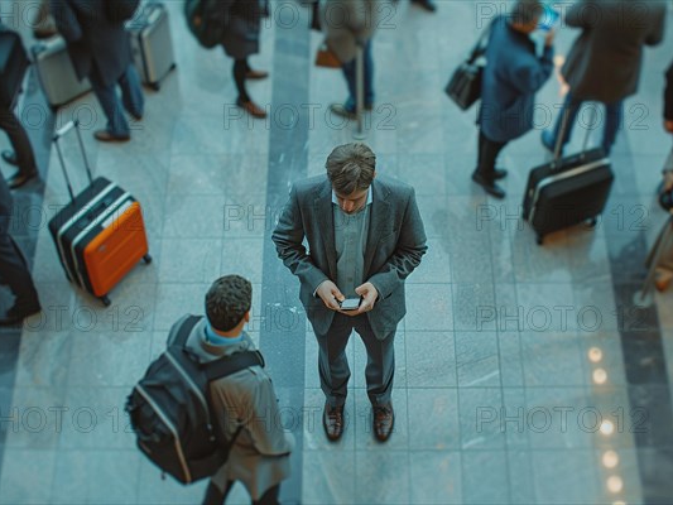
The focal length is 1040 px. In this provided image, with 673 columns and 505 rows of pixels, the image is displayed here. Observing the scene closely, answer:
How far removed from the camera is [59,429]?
6.06m

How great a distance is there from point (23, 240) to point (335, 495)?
2.81 metres

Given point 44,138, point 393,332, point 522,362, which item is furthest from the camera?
point 44,138

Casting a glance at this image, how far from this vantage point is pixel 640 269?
22.8 ft

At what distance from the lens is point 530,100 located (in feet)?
21.8

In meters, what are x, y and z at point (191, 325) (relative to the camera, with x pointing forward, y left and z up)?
(4.62, 0.64, -0.32)

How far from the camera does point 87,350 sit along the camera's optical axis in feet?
21.0

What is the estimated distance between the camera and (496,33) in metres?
6.48

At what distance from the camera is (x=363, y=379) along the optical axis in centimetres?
562

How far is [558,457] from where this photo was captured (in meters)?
5.98

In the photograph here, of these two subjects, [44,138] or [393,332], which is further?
[44,138]

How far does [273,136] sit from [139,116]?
3.69 feet

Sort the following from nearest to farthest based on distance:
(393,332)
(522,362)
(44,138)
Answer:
(393,332)
(522,362)
(44,138)

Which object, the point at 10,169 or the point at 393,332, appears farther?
the point at 10,169

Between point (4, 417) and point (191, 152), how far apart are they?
224 cm

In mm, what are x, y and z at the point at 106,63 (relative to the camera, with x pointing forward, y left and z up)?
(7067, 1551, 1274)

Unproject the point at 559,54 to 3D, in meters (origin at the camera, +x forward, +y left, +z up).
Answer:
(8.15, -1.75, 1.54)

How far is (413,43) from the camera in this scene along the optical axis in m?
8.12

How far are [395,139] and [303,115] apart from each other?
26.2 inches

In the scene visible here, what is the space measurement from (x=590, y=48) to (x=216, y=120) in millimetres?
2650

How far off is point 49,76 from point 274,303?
333cm

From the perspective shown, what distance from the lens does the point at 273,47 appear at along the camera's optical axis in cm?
804

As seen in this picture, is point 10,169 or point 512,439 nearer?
point 512,439
